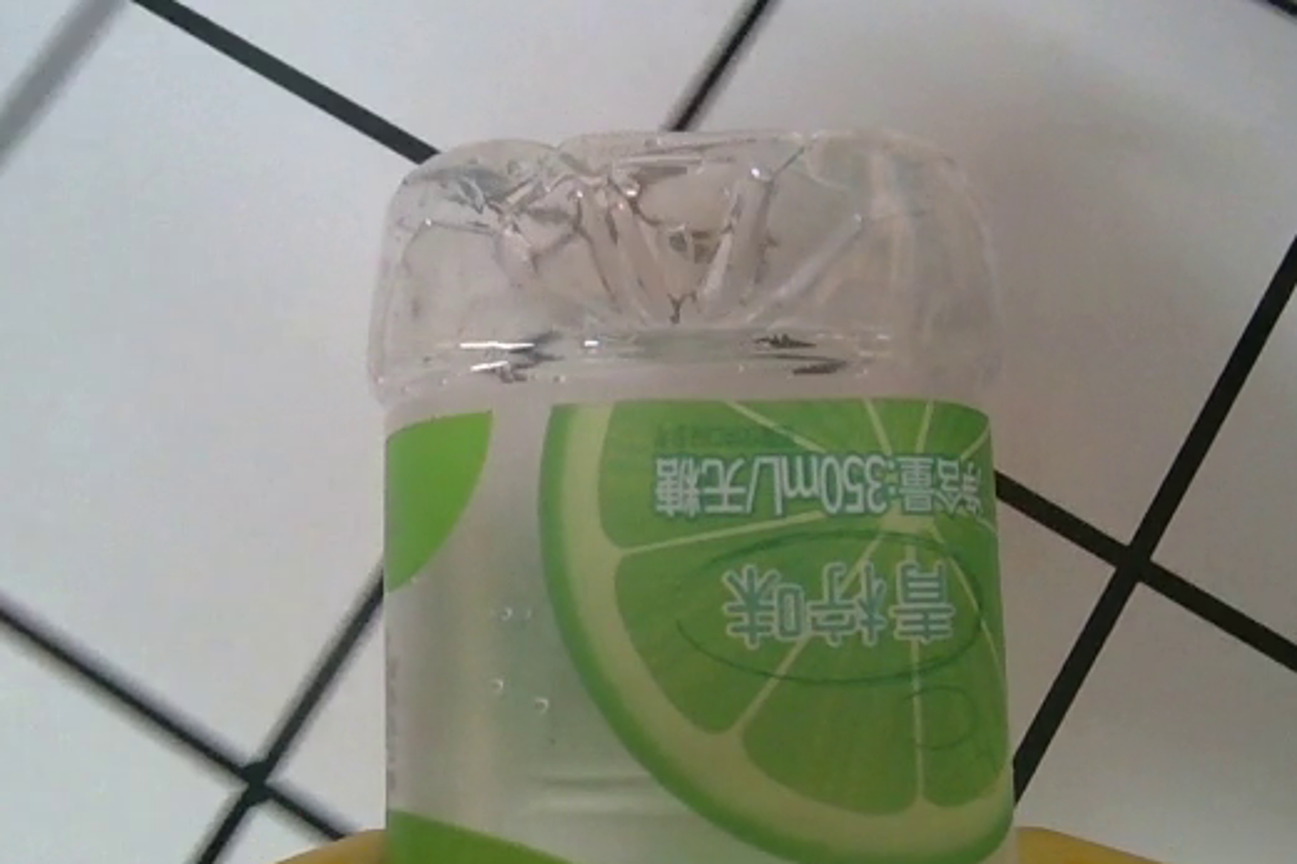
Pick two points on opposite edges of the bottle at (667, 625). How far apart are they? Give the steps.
True size ≈ 5.0 cm
Opposite edges: (386, 633), (999, 617)
Size in pixels = √((999 − 386)² + (633 − 617)²) = 613 px
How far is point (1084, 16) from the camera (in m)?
0.168
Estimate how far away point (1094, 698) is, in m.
0.152
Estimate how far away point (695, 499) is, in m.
0.075
